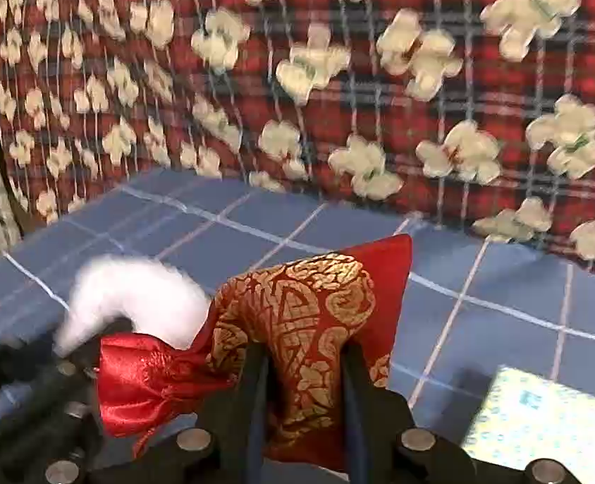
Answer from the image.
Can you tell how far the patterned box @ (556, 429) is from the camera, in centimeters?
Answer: About 16.5 centimeters
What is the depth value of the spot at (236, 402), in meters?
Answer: About 0.091 meters
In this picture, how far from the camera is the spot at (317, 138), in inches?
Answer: About 16.9 inches
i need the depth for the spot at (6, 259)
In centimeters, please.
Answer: About 40.7 centimeters
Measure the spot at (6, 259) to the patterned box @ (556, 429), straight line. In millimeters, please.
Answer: About 515 millimeters
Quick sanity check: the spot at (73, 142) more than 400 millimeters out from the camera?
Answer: Yes
